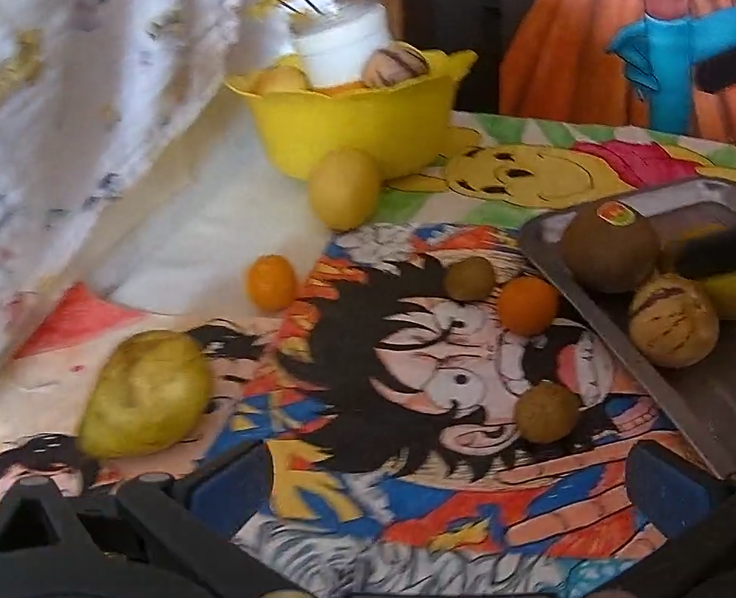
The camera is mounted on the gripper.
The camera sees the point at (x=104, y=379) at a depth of 224 mm.
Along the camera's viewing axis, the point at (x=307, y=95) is 393 mm out.
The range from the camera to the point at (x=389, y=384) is 272 mm.
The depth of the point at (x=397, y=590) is 175 mm.
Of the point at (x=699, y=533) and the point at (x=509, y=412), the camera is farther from the point at (x=509, y=412).
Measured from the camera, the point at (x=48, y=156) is 265 mm away.
